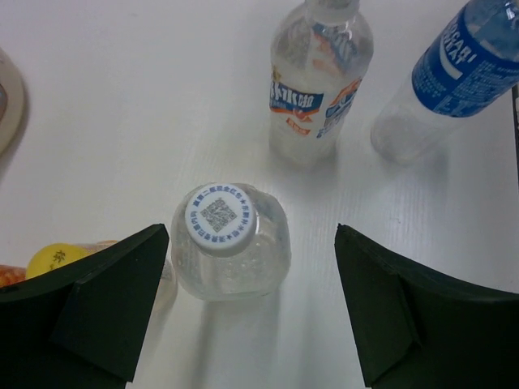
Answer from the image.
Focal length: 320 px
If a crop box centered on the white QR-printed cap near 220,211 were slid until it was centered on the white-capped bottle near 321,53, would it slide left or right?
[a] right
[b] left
a
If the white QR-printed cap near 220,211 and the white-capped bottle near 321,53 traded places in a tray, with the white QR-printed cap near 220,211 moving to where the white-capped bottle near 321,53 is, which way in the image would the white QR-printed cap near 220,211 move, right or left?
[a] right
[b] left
a
